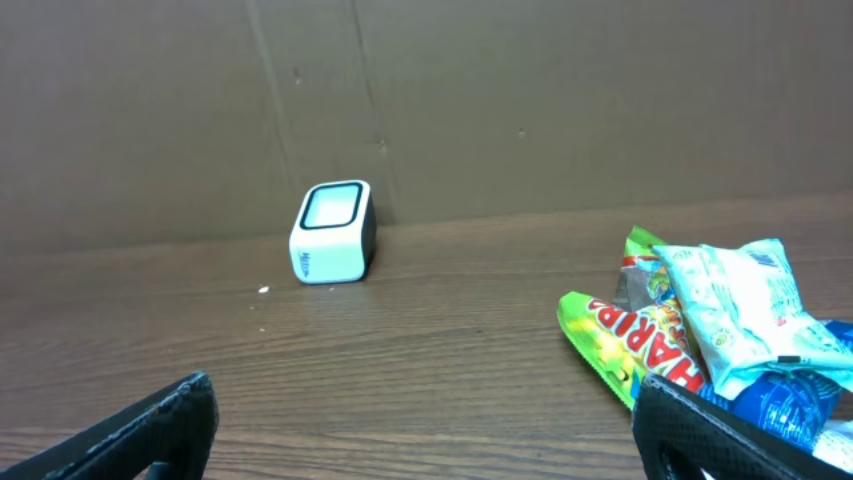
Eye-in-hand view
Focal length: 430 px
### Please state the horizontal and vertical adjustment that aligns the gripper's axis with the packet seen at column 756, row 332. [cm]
It's 18.9 centimetres to the right and 7.9 centimetres down in the gripper's frame.

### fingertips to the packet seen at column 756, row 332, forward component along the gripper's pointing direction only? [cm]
Approximately 12.8 centimetres.

